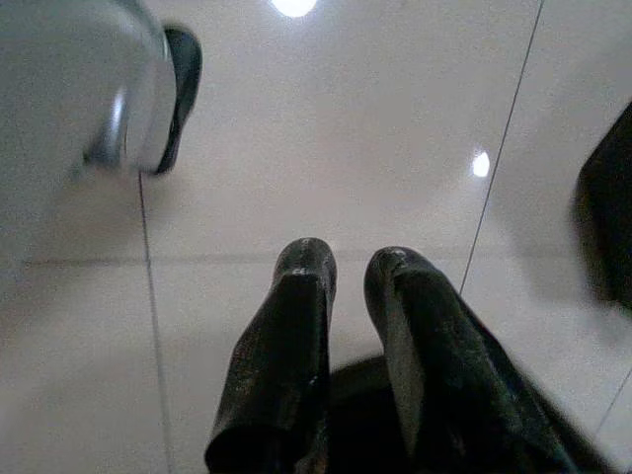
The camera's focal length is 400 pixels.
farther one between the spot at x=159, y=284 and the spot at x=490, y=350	the spot at x=159, y=284
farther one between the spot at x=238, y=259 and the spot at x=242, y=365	the spot at x=238, y=259
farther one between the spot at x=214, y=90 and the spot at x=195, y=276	the spot at x=195, y=276
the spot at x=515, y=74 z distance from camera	567 mm
